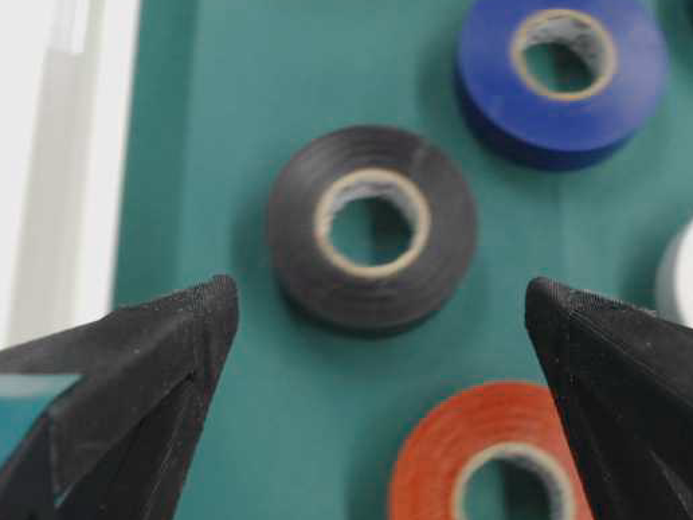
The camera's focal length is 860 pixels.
What distance is there between the orange roll at (430, 481) and the black roll at (301, 234)? Report lengths in cm.
8.8 cm
Depth reading at pixel (263, 329)? Report lengths in cm.
28.9 cm
distance camera pixel (654, 268)
Report lengths in cm.
30.1 cm
Where along the depth axis is the orange roll at (430, 481), counting from the camera? Report lengths in cm.
25.9 cm
camera to pixel (617, 460) distance pls
Report lengths in cm.
13.3 cm
Need depth of pixel (270, 234) from the camera. Report lengths in cm.
28.0 cm
